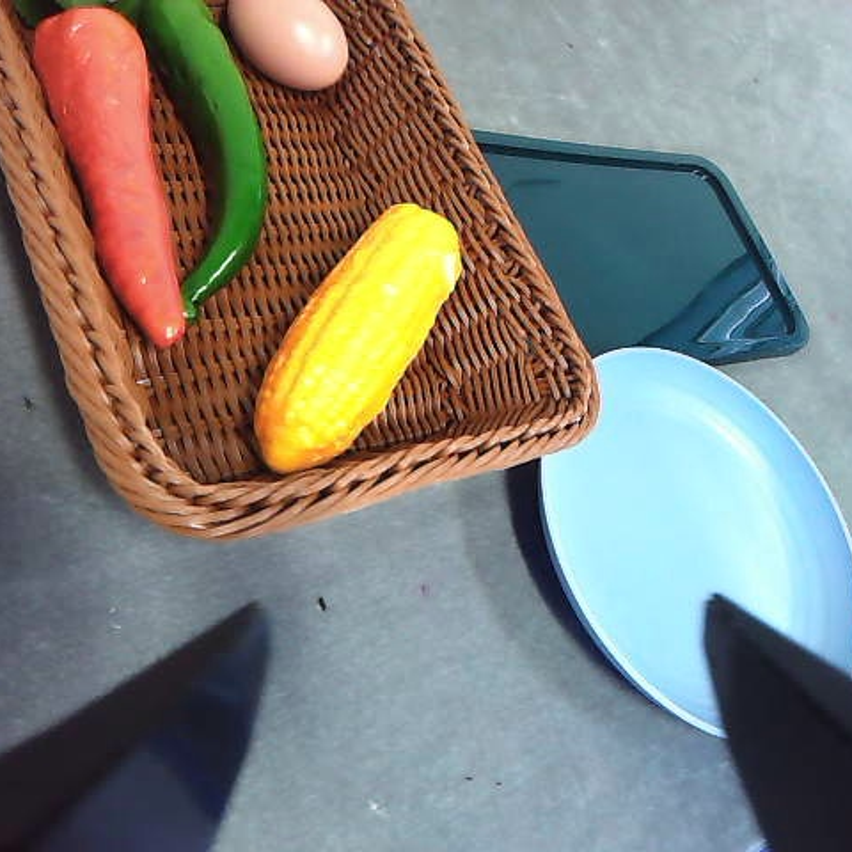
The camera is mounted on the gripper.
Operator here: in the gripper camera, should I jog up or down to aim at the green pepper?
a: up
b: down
a: up
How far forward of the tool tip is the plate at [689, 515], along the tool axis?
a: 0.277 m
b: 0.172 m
a: 0.277 m
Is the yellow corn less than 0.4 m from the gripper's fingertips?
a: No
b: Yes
b: Yes
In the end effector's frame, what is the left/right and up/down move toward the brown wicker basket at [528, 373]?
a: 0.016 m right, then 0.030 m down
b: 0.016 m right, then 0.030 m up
a: 0.016 m right, then 0.030 m down
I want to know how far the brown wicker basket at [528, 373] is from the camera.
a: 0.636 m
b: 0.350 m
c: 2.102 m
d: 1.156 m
b: 0.350 m
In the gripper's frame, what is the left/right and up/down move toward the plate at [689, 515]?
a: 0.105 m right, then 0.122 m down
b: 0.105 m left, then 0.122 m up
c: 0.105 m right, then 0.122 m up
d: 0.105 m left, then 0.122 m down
a: 0.105 m right, then 0.122 m down
